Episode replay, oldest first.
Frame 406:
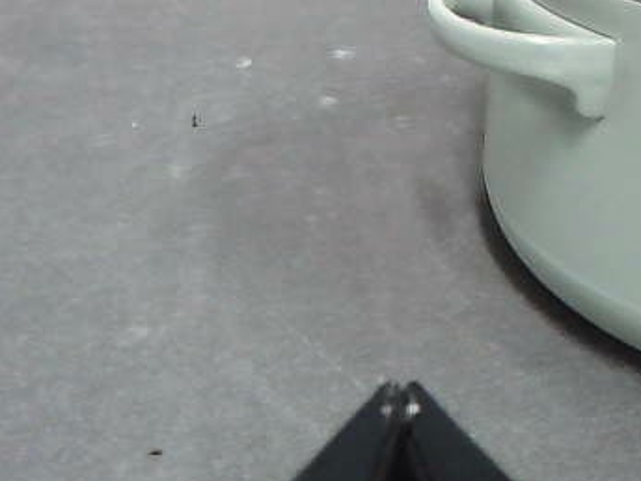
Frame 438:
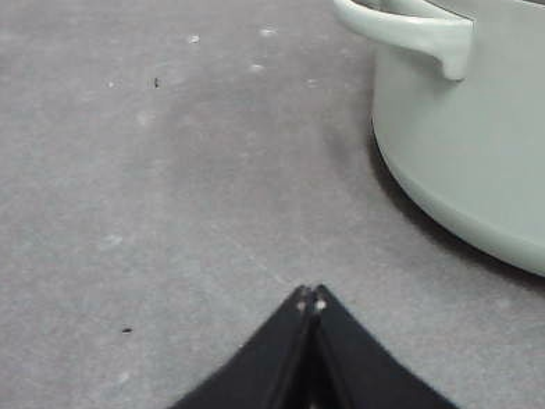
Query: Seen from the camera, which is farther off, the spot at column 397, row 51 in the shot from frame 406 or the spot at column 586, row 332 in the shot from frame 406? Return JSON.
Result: {"value": "spot at column 397, row 51 in the shot from frame 406"}
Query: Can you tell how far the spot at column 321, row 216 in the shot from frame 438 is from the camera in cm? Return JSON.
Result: {"value_cm": 34.1}
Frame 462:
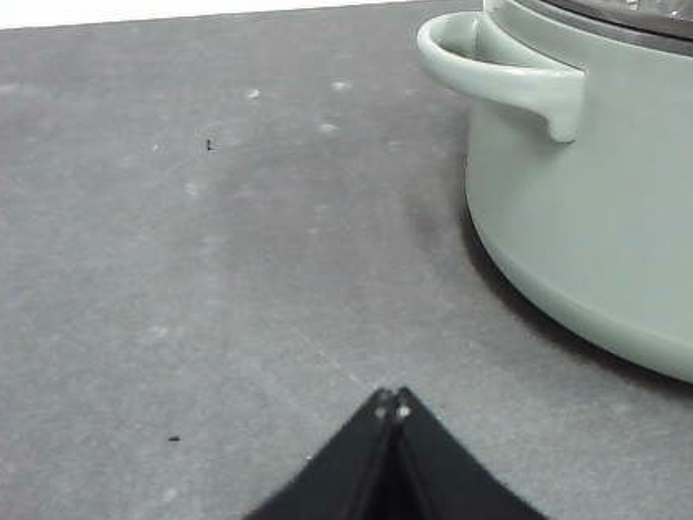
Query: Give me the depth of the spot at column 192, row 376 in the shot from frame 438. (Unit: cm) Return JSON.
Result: {"value_cm": 26.5}
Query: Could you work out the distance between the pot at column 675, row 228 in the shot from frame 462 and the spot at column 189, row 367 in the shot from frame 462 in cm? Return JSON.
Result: {"value_cm": 19.7}
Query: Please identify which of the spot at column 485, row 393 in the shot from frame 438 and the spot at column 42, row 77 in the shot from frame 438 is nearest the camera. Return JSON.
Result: {"value": "spot at column 485, row 393 in the shot from frame 438"}
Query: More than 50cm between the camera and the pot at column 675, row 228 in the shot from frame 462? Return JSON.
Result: {"value": false}
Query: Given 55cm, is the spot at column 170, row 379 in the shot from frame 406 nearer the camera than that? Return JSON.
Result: {"value": true}
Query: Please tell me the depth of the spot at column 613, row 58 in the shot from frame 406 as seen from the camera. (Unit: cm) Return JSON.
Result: {"value_cm": 23.4}
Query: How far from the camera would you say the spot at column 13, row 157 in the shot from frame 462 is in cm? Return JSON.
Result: {"value_cm": 48.4}
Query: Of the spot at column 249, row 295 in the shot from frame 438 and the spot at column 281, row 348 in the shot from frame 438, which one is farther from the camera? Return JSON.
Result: {"value": "spot at column 249, row 295 in the shot from frame 438"}
